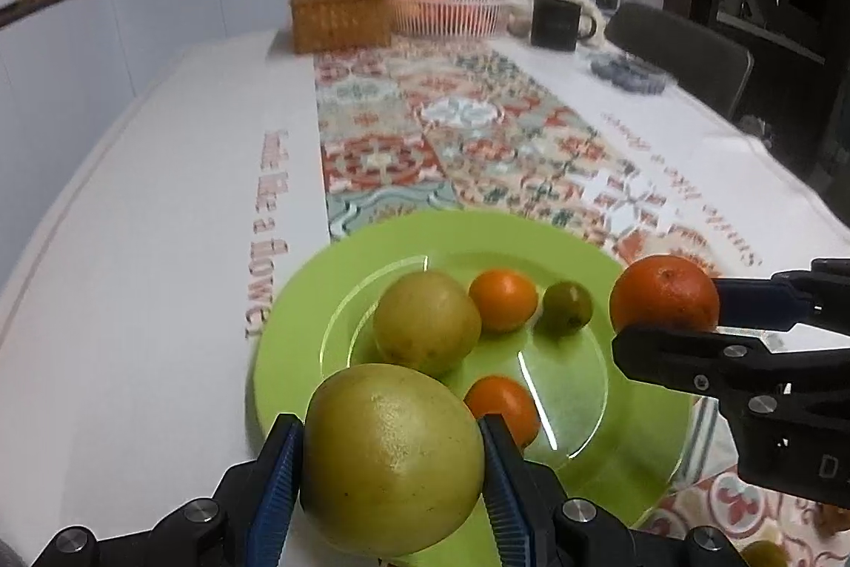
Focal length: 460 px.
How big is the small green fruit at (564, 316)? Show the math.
True size ≈ 3.1 cm
Endpoints: (560, 337), (573, 281)
Size in pixels = √((573 - 560)² + (337 - 281)²) = 57 px
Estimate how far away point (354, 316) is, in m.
0.244
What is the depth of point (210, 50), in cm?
76.1
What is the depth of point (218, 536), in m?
0.071
